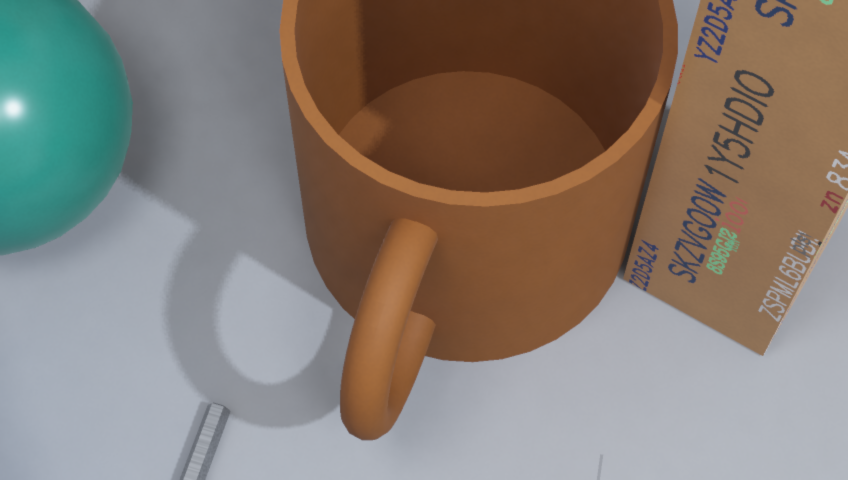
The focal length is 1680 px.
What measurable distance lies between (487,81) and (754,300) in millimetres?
93

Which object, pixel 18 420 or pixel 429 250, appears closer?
pixel 429 250

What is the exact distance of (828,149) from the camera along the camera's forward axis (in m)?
0.312

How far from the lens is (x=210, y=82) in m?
0.431

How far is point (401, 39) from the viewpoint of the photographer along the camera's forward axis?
0.407 m

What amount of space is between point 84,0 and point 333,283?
109 millimetres

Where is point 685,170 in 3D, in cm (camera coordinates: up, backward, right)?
(1.4, -34.8, 5.4)

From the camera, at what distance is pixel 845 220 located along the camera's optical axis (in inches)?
16.36

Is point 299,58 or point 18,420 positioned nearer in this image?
point 299,58

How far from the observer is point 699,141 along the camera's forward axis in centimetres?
33.6

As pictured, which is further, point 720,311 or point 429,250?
point 720,311

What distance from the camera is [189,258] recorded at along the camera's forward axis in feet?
1.347

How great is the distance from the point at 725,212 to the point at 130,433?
0.480 feet

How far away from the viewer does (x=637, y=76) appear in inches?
14.70

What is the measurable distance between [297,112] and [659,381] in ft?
0.383

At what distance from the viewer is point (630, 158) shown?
33.4cm

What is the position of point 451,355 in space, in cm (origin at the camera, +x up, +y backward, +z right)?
(-2.7, -39.6, 0.6)
